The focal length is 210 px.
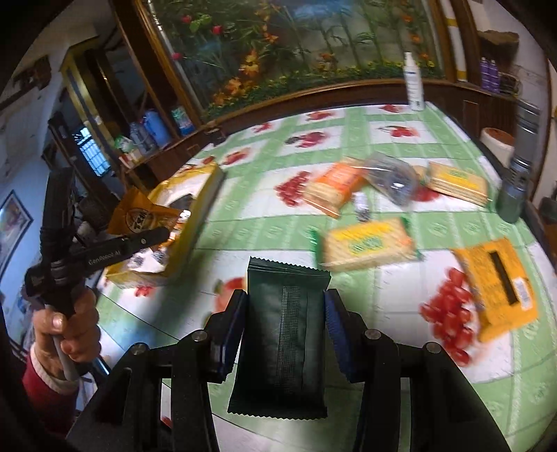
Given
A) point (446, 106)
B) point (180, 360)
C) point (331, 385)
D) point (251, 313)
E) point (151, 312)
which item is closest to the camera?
point (180, 360)

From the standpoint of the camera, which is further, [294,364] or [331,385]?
[331,385]

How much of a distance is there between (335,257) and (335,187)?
11.0cm

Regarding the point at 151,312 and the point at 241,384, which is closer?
the point at 241,384

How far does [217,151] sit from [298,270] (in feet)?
2.099

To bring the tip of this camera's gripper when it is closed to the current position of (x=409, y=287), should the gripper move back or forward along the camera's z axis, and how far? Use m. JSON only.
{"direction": "forward", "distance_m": 0.038}

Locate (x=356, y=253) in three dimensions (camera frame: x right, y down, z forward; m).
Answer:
(0.067, 0.013, 0.191)

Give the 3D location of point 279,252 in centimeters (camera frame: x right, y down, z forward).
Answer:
(-0.6, 1.5, 24.8)

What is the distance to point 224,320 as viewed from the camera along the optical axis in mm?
84

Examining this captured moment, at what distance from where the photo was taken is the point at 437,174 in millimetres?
217

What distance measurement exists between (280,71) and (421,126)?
1107mm

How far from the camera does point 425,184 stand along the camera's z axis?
0.225 m

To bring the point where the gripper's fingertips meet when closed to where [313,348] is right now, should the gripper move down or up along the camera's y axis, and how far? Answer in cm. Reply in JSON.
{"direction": "down", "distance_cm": 2.1}

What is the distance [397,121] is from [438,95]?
95.3 centimetres

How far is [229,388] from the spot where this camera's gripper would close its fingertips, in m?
0.114

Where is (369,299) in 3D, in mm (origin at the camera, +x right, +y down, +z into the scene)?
(76, 53, 175)

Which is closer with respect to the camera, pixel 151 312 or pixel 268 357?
pixel 268 357

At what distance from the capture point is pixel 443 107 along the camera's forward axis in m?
0.837

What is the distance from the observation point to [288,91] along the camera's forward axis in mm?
1116

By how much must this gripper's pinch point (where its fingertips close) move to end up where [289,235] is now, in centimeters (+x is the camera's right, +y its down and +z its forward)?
(0.5, -4.1, 13.2)

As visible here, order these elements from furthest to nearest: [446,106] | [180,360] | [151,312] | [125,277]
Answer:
[446,106] > [125,277] > [151,312] > [180,360]

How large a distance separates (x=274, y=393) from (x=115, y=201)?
4.175 metres

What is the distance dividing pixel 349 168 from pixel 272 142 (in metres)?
0.295

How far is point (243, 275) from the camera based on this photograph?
0.243 m

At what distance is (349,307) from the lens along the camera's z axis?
0.581 ft

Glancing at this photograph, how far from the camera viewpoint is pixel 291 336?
0.341ft

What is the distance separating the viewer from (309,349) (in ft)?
0.329
